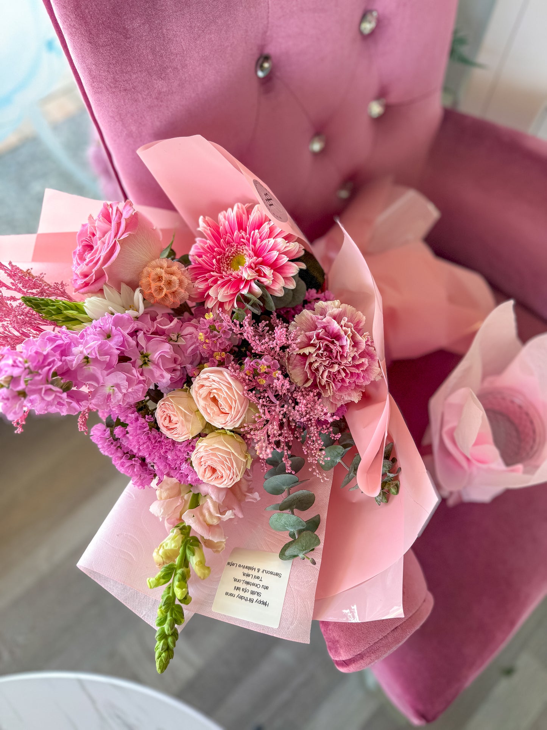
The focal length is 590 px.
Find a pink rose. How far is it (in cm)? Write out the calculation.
Location: (113, 249)
Edges: (74, 288), (144, 217)
Apparent span = √((144 − 74)² + (288 − 217)²) = 100 px
True span ≈ 8.0 cm
Depth = focal length × true span / apparent span = 590 × 8.0 / 100 = 47.2 cm
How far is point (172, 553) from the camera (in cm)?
49.1
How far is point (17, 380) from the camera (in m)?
0.391
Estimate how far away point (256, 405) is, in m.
0.479
